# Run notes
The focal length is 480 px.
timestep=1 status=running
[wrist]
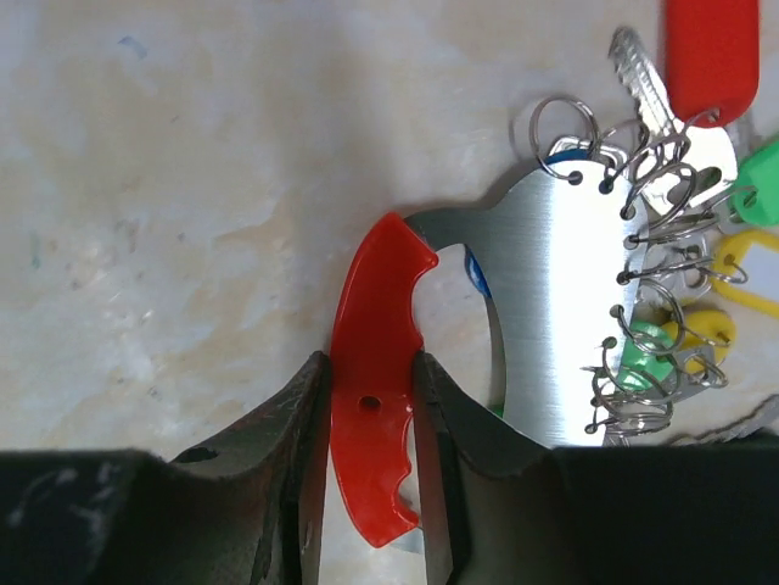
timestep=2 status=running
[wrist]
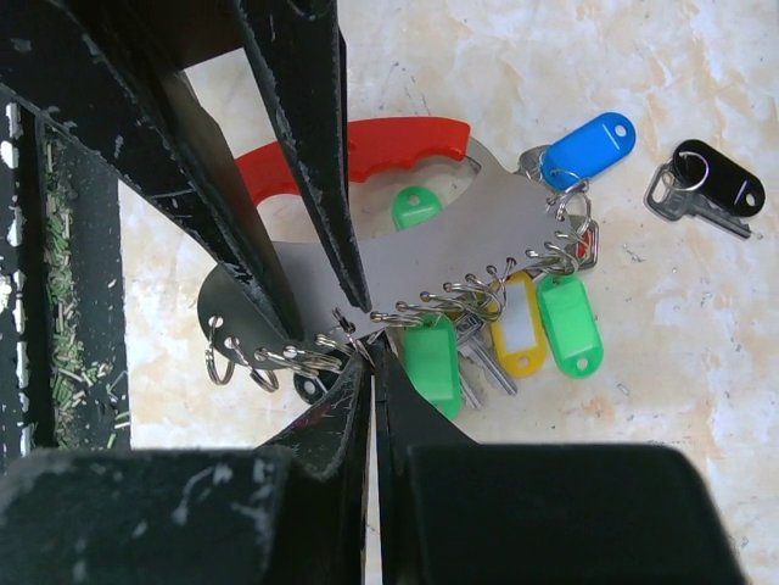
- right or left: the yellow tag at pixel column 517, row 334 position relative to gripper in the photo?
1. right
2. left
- 1. right
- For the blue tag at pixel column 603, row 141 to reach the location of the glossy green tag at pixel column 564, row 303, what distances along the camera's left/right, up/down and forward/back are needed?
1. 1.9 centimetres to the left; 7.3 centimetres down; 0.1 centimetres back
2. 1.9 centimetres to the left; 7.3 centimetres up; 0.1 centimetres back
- 1. 1.9 centimetres to the left; 7.3 centimetres down; 0.1 centimetres back
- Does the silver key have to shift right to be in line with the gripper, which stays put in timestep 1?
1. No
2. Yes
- 1. No
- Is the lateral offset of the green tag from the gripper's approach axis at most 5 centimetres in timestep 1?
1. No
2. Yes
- 1. No
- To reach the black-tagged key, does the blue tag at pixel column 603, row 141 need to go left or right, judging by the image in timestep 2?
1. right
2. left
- 1. right
